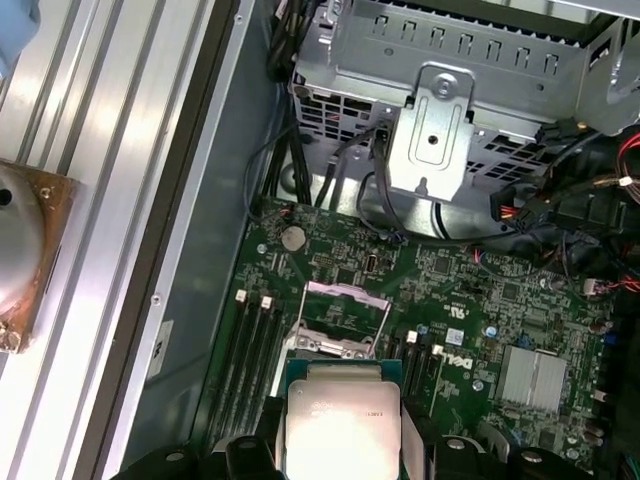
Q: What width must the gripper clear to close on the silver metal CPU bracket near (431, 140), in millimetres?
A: 48 millimeters.
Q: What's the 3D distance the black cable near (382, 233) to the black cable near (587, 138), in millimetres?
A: 145 millimeters.
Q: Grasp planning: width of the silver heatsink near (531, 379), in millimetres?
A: 47 millimeters.
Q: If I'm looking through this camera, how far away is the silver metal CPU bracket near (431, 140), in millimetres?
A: 253 millimeters.
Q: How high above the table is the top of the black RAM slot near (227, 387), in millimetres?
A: 20 millimeters.
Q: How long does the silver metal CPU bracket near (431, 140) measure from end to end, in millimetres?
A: 85 millimeters.
